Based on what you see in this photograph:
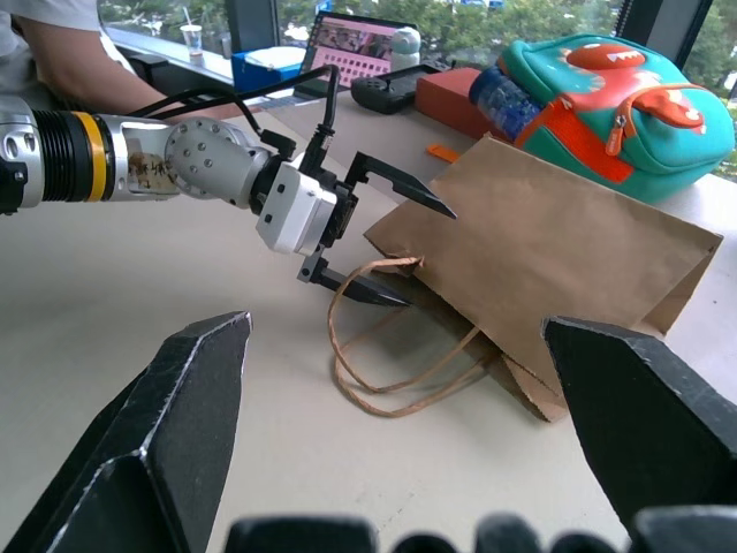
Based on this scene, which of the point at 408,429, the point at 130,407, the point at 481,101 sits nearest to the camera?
the point at 130,407

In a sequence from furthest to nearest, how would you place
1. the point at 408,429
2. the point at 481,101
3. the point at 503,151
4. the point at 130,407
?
1. the point at 481,101
2. the point at 503,151
3. the point at 408,429
4. the point at 130,407

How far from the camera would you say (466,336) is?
0.328 metres

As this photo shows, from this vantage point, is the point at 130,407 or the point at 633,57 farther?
the point at 633,57

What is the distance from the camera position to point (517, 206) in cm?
35.1

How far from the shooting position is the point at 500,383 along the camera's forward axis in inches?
12.12

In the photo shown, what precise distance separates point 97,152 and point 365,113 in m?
0.493

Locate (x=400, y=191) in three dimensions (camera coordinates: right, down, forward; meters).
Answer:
(0.028, -0.063, 0.335)

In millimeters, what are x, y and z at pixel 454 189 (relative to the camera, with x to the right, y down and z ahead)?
(78, -75, 386)

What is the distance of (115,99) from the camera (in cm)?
66.4

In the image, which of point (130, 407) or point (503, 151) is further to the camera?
point (503, 151)

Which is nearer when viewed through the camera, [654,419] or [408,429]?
[654,419]

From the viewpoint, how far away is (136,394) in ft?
0.214

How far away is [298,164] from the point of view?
0.303 m

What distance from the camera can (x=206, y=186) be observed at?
1.039 feet

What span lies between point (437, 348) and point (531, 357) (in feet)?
0.213

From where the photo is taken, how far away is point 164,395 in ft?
0.211

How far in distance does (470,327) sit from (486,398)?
0.058 m

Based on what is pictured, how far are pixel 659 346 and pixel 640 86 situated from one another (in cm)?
53.9

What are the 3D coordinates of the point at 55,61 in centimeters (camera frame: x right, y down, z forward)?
(-42.6, -30.1, 62.3)

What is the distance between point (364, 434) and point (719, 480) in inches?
9.28

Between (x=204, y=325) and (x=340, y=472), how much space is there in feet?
0.654

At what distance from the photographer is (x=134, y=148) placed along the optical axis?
0.991ft
